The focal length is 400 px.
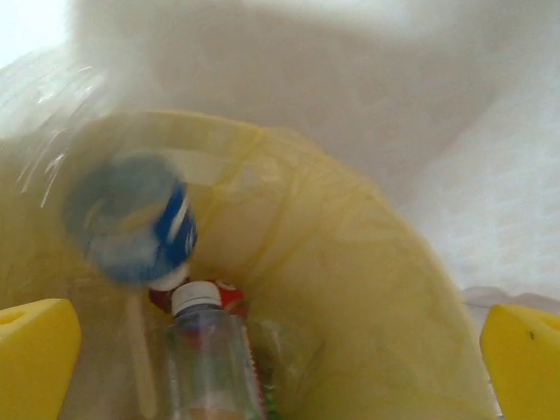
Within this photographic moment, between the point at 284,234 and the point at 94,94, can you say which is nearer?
the point at 284,234

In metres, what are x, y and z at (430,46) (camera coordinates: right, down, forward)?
(0.109, -0.119, 0.286)

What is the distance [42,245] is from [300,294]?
6.44 inches

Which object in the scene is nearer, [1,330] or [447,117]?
[1,330]

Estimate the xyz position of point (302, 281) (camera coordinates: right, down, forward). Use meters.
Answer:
(0.015, 0.049, 0.276)

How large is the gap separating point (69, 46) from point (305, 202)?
8.36 inches

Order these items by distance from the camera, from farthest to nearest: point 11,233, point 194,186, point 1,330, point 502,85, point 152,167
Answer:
point 502,85 > point 194,186 > point 152,167 > point 11,233 > point 1,330

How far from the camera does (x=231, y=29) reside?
0.278 m

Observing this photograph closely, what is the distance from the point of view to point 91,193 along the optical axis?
0.224 meters

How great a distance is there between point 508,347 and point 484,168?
0.340 m

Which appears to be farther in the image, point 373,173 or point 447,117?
point 373,173

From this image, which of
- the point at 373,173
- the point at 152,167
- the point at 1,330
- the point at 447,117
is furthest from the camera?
the point at 373,173

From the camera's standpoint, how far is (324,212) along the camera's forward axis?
246mm

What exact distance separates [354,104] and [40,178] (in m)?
0.234

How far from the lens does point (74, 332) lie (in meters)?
0.094

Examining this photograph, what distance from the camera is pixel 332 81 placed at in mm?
310

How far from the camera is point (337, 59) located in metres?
0.296

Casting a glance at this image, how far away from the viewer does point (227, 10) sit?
26.8 cm

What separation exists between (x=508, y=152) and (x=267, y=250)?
24.9 cm

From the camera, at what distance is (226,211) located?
274 millimetres

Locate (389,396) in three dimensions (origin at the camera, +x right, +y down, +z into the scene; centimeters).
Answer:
(6.1, 10.3, 22.4)

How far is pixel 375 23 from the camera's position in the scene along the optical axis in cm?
27.3

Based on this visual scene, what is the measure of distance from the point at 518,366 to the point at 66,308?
3.92 inches
